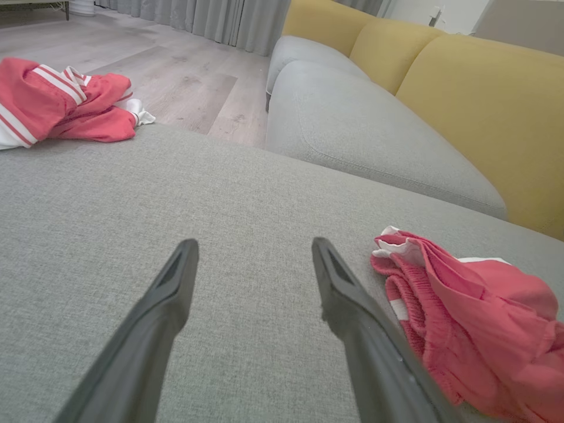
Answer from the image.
[request] If I'm looking through this camera, how far away is the garment at column 489, row 318 (m)?
[reply] 0.193 metres.
[request] Tell me how far into the scene the spot at pixel column 330, row 30 sits, measured from the camera. Measure in m.
[reply] 2.504 metres.
[request] Tell me the distance from the viewpoint to the spot at pixel column 195, row 84. Measure in m.
[reply] 1.798 metres.
[request] How far away does the spot at pixel column 492, row 204 sit from the point where this was shot (m)?
[reply] 0.705 metres.
[request] Seen from the camera, which is farther off, the spot at pixel column 467, row 20 or the spot at pixel column 282, row 321?
[reply] The spot at pixel column 467, row 20.
[request] How far does the spot at pixel column 539, row 132 lie from the point of view of this shot (m)?
[reply] 0.770 metres.
[request] Give me the range from the camera to the spot at pixel column 141, row 378. Measure in m.
[reply] 0.056 metres.
